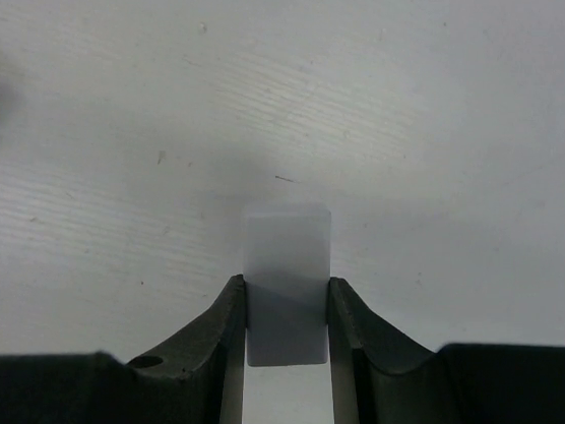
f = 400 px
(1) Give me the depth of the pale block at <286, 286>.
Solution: I'd say 14.1 centimeters.
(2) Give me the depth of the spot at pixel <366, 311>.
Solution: I'd say 10.5 centimeters.
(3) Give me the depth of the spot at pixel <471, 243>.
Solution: I'd say 22.2 centimeters.
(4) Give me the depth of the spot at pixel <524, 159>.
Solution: I'd say 21.5 centimeters.
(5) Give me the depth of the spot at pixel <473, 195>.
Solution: I'd say 21.7 centimeters.
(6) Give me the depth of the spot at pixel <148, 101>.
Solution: I'd say 19.7 centimeters.
